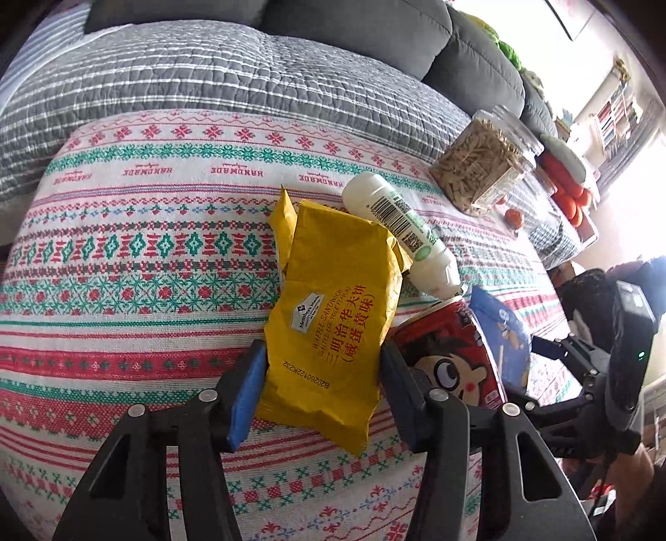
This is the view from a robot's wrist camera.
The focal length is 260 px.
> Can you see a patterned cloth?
yes
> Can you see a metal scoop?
no
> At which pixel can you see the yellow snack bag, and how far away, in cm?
[333, 316], 10.8 cm
